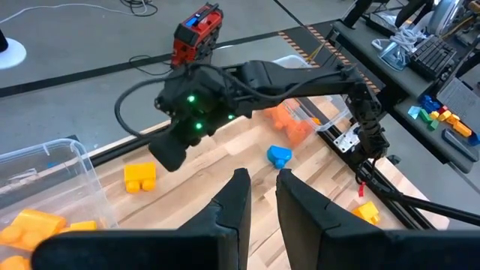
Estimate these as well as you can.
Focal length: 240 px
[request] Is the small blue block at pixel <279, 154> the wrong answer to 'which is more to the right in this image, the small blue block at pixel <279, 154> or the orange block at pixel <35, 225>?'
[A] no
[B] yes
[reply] [A] no
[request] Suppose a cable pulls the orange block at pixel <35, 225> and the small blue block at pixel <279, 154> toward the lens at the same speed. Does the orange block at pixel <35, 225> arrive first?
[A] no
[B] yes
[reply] [B] yes
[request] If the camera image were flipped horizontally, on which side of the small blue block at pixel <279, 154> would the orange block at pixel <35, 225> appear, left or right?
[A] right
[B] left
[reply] [A] right
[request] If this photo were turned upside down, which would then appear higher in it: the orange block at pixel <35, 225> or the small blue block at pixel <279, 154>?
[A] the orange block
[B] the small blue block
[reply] [A] the orange block
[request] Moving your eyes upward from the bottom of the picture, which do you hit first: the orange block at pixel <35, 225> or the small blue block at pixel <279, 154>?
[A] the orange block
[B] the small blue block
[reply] [A] the orange block
